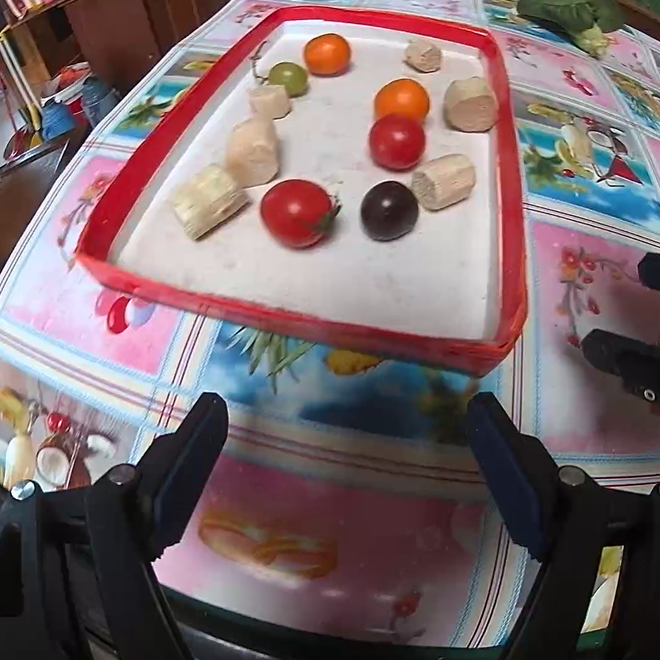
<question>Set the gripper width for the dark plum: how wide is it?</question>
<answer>about 2.7 cm</answer>
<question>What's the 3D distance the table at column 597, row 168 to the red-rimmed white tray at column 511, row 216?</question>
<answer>about 12.7 cm</answer>
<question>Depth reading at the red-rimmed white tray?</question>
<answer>about 16.1 cm</answer>
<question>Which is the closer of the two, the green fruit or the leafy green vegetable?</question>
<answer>the green fruit</answer>
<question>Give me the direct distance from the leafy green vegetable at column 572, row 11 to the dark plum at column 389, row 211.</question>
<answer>about 41.7 cm</answer>
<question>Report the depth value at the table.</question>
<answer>about 21.4 cm</answer>
